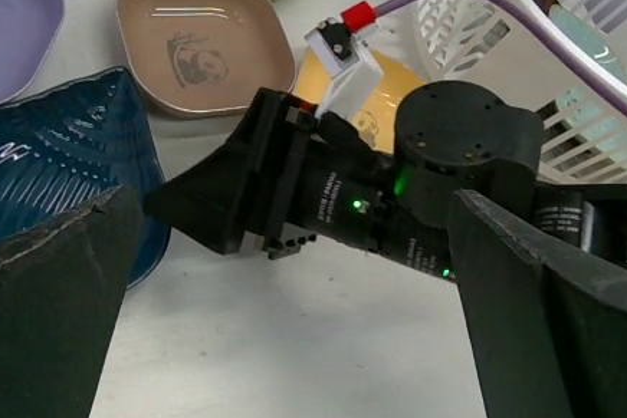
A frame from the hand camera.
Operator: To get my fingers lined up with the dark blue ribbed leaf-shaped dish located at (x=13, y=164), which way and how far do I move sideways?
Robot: 19.5 cm to the left
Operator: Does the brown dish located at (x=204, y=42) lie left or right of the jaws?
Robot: Left
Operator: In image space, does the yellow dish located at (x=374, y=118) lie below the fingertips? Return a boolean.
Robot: False
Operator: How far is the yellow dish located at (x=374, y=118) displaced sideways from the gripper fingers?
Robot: 6.4 cm to the right
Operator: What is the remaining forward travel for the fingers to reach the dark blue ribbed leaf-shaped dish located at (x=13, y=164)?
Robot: 14.1 cm
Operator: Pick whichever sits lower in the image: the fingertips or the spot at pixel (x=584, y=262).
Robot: The spot at pixel (x=584, y=262)
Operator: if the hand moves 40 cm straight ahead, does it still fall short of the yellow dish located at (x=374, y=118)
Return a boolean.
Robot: False
